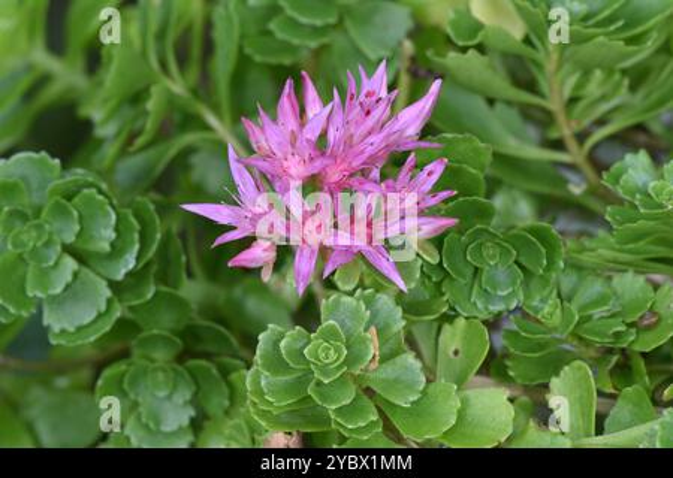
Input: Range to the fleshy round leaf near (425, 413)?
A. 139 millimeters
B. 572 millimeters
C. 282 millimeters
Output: C
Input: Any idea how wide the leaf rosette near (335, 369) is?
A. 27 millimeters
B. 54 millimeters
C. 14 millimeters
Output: A
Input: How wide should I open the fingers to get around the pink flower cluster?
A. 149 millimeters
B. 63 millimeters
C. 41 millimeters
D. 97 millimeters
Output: C
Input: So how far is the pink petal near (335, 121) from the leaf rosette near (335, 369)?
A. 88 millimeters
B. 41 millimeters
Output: B
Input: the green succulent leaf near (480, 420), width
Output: 12 millimeters
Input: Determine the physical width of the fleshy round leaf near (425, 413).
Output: 12 millimeters
